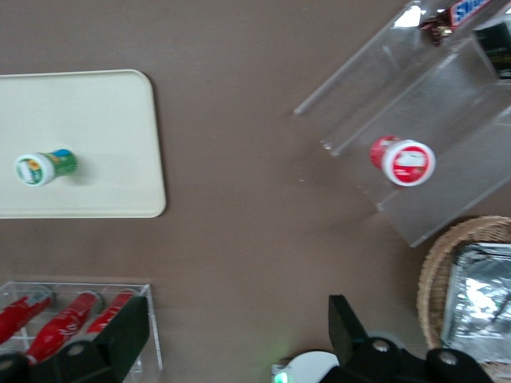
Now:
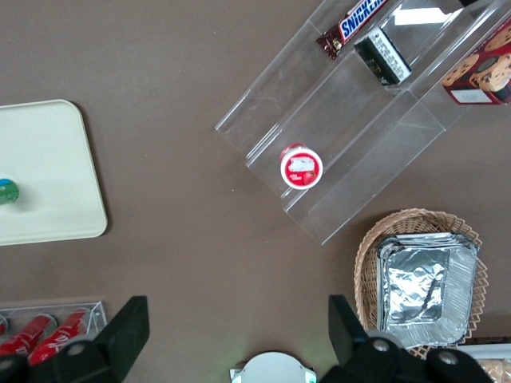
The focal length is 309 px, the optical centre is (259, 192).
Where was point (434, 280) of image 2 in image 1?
[510, 294]
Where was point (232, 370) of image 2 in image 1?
[274, 366]
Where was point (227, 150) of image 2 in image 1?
[301, 137]
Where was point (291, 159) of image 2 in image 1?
[401, 152]
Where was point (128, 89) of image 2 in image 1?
[204, 64]
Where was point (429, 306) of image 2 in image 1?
[498, 320]
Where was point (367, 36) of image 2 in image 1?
[501, 20]
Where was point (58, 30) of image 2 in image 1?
out of view
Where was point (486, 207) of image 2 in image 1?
out of view
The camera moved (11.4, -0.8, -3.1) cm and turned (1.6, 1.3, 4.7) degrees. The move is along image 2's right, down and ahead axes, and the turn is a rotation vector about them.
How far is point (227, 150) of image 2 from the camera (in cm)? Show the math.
In image 1: (301, 137)
Lens distortion: small
Without the rotation = (301, 137) rotated by (-1.6, -1.3, -4.7) degrees = (289, 143)
Shift in x = 289 - 227 = 62 px
Pixels from centre = 289 - 259 = 30 px
Depth = (focal length * move right - pixels from centre * move ahead) / shift = (309 * 11.4 - 30 * (-3.1)) / 62 = (3522.6 - (-93)) / 62 = 3615.6 / 62 = 58.3 cm
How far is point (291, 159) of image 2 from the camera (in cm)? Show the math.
In image 1: (401, 152)
Lens distortion: small
Without the rotation = (401, 152) rotated by (-1.6, -1.3, -4.7) degrees = (389, 150)
Shift in x = 389 - 291 = 98 px
Pixels from centre = 389 - 259 = 130 px
Depth = (focal length * move right - pixels from centre * move ahead) / shift = (309 * 11.4 - 130 * (-3.1)) / 98 = (3522.6 - (-403)) / 98 = 3925.6 / 98 = 40.1 cm
